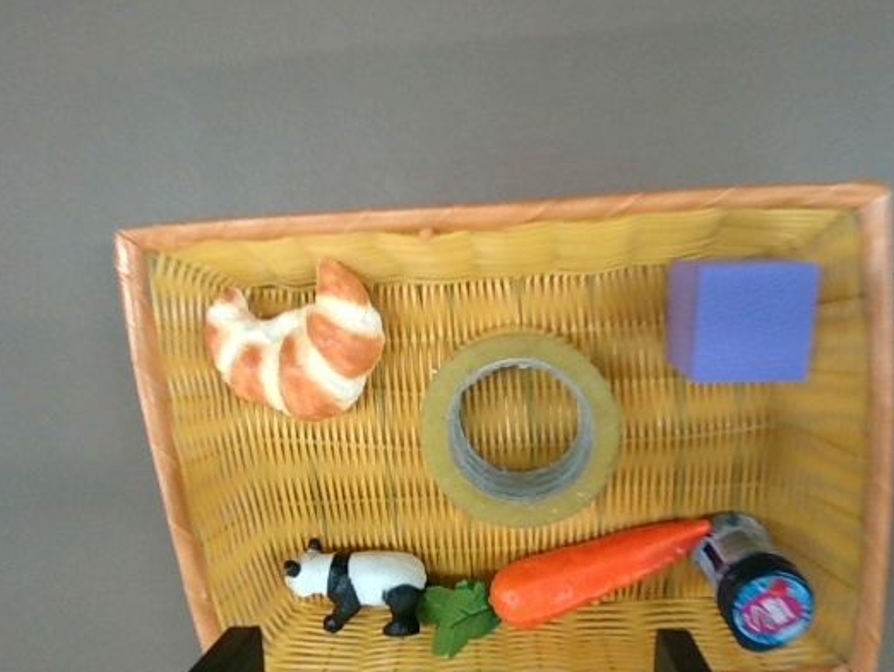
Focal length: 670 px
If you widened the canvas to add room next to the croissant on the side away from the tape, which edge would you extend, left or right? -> Left
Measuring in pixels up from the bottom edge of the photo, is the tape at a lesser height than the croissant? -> Yes
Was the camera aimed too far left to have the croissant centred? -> No
